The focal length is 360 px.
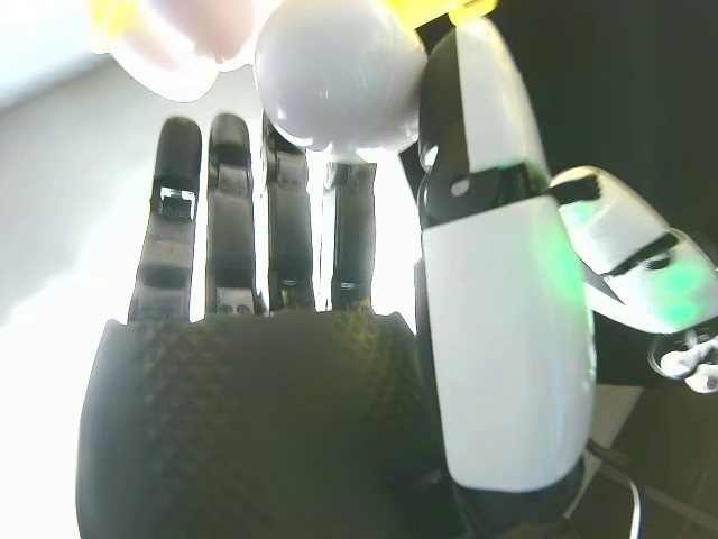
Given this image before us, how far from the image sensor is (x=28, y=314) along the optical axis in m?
0.279

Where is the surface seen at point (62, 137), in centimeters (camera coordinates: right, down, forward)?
(-23.4, -11.1, 26.5)

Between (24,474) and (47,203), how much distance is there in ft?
0.805

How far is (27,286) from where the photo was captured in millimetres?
275

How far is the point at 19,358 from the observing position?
0.283 metres

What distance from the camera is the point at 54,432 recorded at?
0.310m

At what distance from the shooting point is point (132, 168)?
0.296m

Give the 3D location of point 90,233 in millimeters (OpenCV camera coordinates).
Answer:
(-229, -39, 290)

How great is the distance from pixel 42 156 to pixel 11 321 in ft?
0.443

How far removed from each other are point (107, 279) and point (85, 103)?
143 mm

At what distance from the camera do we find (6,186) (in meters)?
0.254

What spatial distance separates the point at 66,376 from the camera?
0.306 metres

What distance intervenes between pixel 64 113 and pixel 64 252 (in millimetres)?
108

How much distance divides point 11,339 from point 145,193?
16.1cm

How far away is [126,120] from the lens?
0.933 ft

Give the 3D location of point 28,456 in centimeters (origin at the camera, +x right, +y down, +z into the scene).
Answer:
(-30.1, 15.9, 30.2)

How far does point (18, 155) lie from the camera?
254 millimetres
